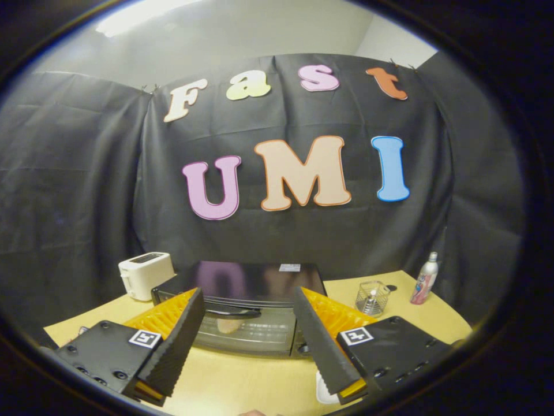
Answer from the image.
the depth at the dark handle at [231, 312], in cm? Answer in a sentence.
The camera is separated from the dark handle at [231, 312] by 23.9cm.

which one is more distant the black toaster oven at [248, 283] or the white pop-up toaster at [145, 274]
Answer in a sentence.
In this photo, of the black toaster oven at [248, 283] and the white pop-up toaster at [145, 274], the more distant one is the white pop-up toaster.

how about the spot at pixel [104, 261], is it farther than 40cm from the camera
Yes

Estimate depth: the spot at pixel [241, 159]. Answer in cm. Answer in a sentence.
Relative to the camera, the spot at pixel [241, 159] sits at a depth of 72.8cm.

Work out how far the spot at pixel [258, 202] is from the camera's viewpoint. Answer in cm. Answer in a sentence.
Relative to the camera, the spot at pixel [258, 202] sits at a depth of 72.9cm.

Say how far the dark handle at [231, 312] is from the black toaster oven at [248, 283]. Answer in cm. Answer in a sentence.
The segment joining the dark handle at [231, 312] and the black toaster oven at [248, 283] has a length of 10.2cm.

